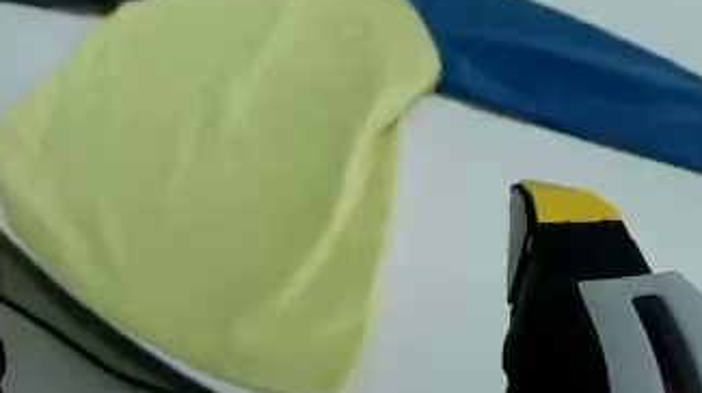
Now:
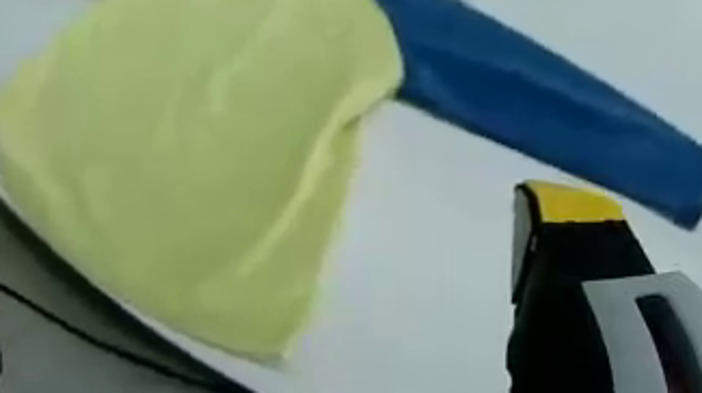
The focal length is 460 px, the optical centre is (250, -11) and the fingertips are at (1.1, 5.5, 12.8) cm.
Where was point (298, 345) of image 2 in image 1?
[353, 382]
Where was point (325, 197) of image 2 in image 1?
[367, 212]
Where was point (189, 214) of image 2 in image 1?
[216, 245]
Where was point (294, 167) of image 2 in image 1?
[330, 181]
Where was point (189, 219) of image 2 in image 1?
[217, 250]
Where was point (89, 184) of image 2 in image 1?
[105, 221]
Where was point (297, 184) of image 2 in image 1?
[334, 201]
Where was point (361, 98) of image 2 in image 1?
[397, 97]
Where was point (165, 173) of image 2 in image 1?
[186, 201]
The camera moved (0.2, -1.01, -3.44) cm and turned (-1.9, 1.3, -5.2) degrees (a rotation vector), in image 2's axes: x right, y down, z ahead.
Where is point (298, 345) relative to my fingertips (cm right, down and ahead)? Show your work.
Match in image 1: (353, 382)
Lens distortion: too large to triangulate
Estimated depth ≈ 21.4 cm
Right of the camera ≈ 2.9 cm
Down from the camera ≈ 21.4 cm
Offset = (right, down, depth) − fingertips = (2.9, 21.4, 21.4) − (1.1, 5.5, 12.8) = (1.8, 15.9, 8.6) cm
If I closed now, would that point be between the fingertips? no
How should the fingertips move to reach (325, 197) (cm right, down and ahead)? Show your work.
Match in image 1: (367, 212)
Lens distortion: too large to triangulate
Estimated depth ≈ 29.2 cm
Right of the camera ≈ 5.2 cm
Down from the camera ≈ 14.4 cm
Offset = (right, down, depth) − fingertips = (5.2, 14.4, 29.2) − (1.1, 5.5, 12.8) = (4.1, 8.9, 16.4) cm
If I closed now, would that point be between the fingertips? no
